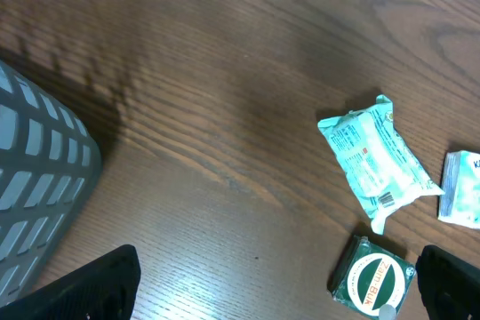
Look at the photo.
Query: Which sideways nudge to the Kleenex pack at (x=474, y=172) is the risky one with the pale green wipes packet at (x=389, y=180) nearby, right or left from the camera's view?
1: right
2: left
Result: 2
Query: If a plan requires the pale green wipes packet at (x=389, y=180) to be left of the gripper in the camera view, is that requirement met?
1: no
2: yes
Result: 1
